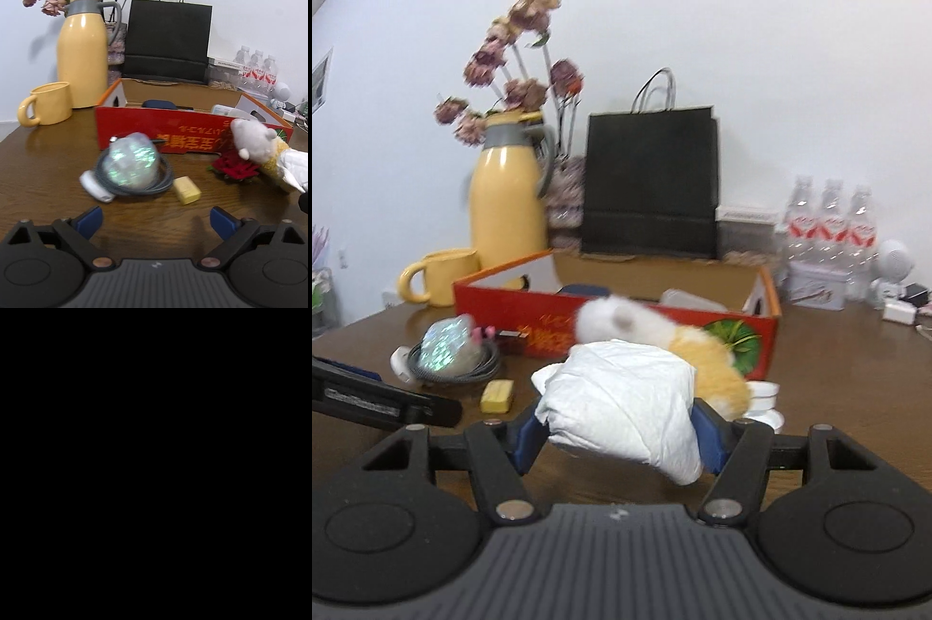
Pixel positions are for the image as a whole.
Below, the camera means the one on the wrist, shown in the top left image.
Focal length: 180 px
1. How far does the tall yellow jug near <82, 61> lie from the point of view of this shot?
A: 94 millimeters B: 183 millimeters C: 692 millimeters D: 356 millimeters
D
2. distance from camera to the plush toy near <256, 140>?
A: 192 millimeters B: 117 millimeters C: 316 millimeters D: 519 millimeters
A
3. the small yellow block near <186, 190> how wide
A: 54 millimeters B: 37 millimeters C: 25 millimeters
C
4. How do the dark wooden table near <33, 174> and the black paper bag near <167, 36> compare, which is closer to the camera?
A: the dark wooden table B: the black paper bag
A
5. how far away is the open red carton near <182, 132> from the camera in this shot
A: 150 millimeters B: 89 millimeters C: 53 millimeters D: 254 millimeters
D
